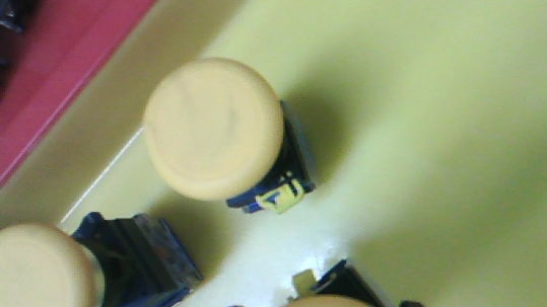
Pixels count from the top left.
width of the yellow button at x=213, y=114?

1.5 inches

Work out whether the yellow button at x=213, y=114 or the yellow plastic tray is the more distant one.

the yellow plastic tray

